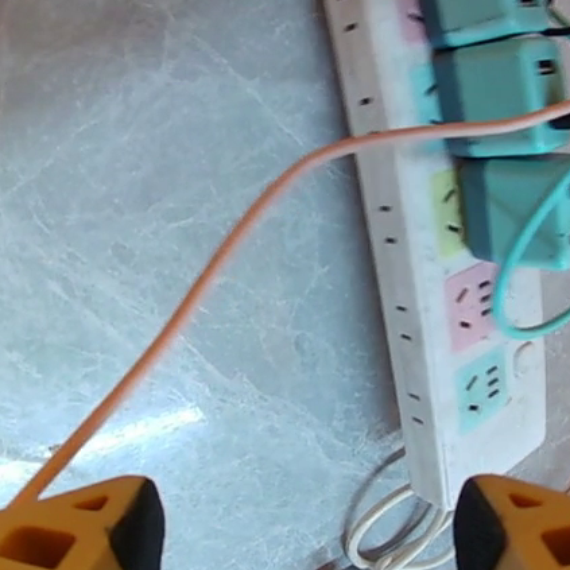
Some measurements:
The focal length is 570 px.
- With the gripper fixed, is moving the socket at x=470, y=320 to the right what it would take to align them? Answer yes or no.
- No
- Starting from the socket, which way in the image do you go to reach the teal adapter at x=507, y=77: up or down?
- Up
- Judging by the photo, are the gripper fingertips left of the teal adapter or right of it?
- Left
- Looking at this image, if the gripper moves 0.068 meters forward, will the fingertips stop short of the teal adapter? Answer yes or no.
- Yes
